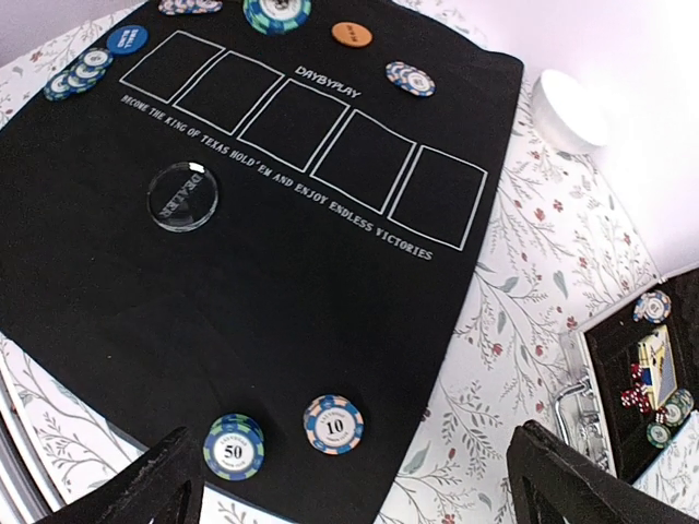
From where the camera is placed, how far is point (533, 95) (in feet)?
1.287

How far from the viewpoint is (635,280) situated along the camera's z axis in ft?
1.318

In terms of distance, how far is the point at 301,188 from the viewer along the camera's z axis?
12.24 inches

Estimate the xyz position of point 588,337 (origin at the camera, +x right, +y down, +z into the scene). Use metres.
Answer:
(0.229, 0.076, 0.305)

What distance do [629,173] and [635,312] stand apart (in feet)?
0.637

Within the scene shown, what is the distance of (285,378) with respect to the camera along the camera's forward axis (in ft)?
0.852

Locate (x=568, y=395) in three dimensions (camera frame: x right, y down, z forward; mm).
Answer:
(210, 132, 301)

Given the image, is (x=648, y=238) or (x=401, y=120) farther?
(x=648, y=238)

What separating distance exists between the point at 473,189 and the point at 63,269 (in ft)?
1.220

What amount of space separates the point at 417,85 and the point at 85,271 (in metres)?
0.377

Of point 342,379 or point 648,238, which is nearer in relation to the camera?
point 342,379

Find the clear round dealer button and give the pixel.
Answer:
[181,197]

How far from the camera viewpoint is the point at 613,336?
336 mm

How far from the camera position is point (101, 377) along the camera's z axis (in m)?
0.222

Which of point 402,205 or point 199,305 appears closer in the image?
point 199,305

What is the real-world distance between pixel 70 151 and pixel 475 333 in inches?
16.03

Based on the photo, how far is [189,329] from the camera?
253 millimetres

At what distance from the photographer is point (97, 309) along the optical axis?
0.237 m
